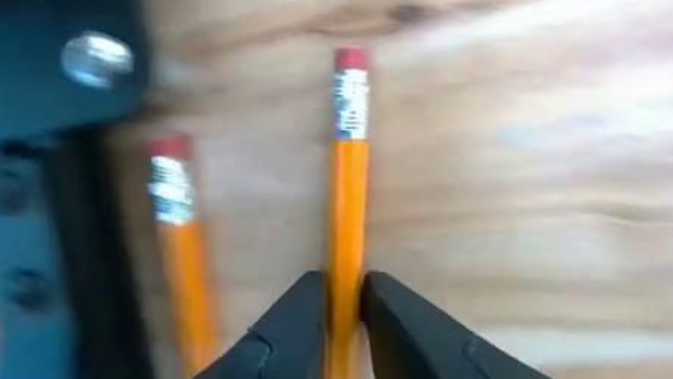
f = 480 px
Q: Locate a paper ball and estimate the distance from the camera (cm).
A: I can't see the paper ball here.
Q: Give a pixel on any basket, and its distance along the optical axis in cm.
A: I can't see the basket here.
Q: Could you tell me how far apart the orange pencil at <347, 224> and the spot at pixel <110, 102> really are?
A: Approximately 5.8 cm
